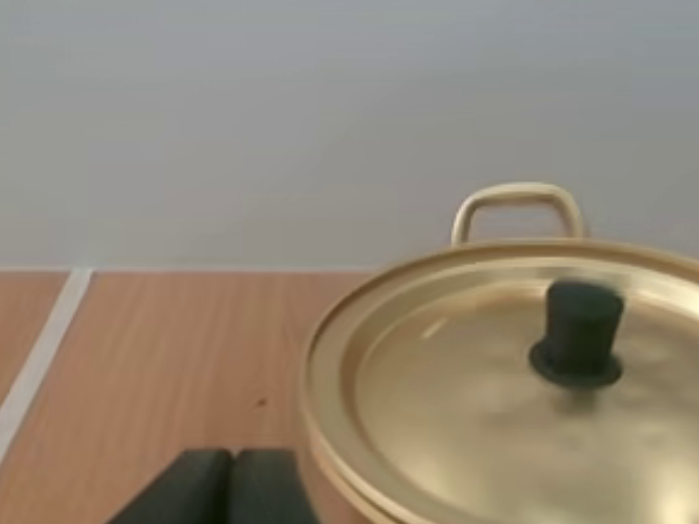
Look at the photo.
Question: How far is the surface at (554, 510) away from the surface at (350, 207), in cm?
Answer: Best guess: 27.0 cm.

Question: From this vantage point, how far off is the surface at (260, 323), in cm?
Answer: 45.6 cm.

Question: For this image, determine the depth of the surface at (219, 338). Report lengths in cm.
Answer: The camera is 44.5 cm from the surface at (219, 338).

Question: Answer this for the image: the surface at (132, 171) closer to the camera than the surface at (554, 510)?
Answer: No

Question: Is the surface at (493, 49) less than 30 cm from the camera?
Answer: No

